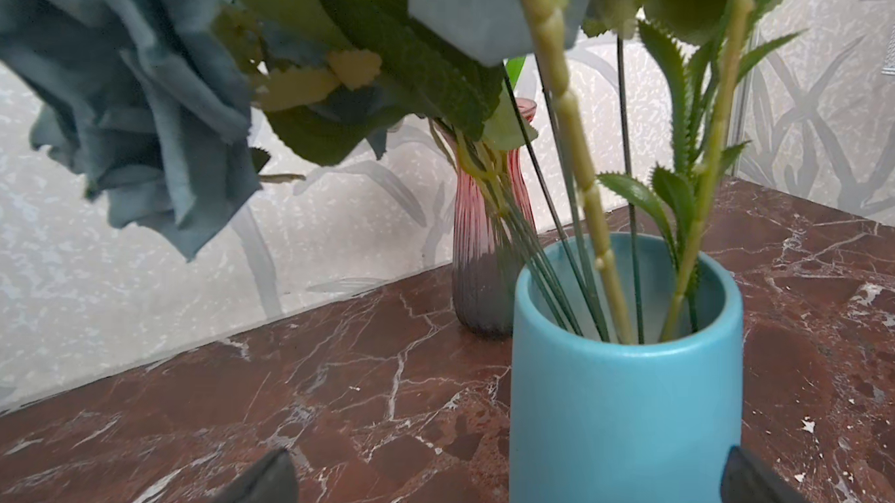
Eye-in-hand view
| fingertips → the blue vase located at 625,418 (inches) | 1.5 |
